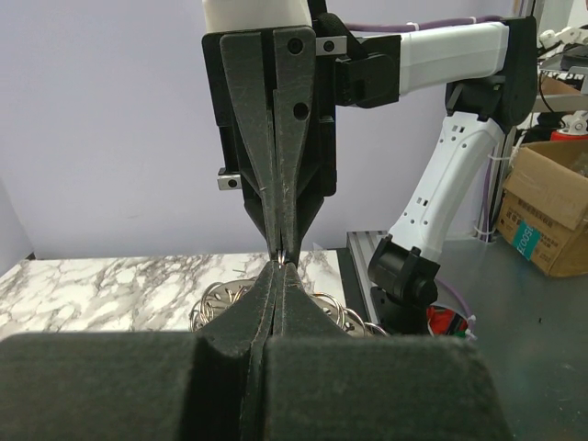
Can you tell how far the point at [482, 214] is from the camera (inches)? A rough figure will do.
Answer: 31 inches
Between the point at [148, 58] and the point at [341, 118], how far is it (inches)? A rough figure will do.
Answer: 15 inches
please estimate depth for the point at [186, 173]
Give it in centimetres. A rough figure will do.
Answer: 76 centimetres
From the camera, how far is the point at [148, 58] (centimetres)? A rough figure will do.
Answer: 66 centimetres
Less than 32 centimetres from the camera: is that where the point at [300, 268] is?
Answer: nope
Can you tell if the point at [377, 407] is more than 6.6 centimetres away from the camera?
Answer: nope
